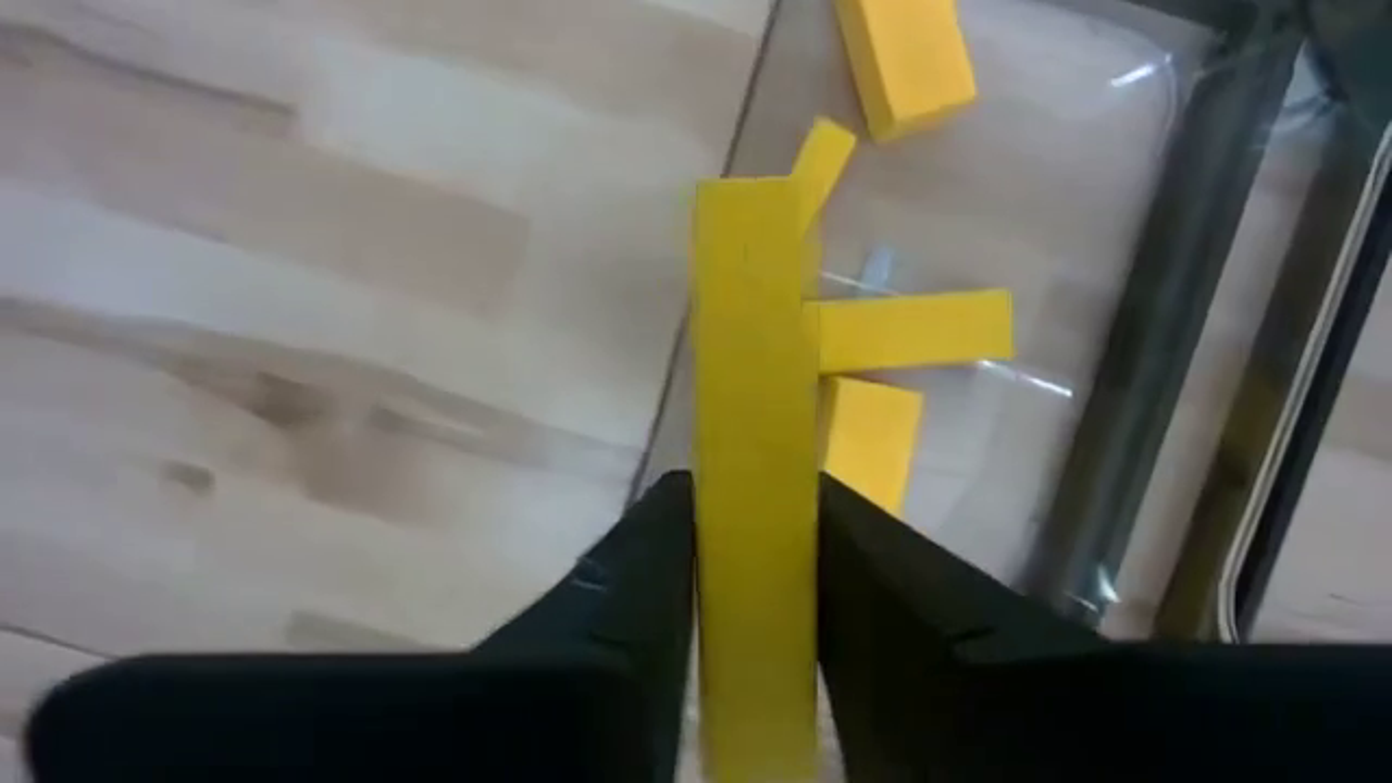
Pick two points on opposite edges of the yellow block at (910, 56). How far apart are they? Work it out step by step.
Actual span ≈ 3.7 cm
Opposite edges: (853, 73), (964, 41)
Span in the image = √((964 - 853)² + (73 - 41)²) = 116 px
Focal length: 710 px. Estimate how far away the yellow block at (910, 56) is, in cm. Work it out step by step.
Depth = focal length × actual span / span in the image = 710 × 3.7 / 116 = 22.6 cm
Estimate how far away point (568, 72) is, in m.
0.265
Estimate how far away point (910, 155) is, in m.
0.267
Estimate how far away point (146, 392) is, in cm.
27.5
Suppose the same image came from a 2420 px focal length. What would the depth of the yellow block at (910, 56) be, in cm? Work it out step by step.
Depth = focal length × actual span / span in the image = 2420 × 3.7 / 116 = 77.2 cm
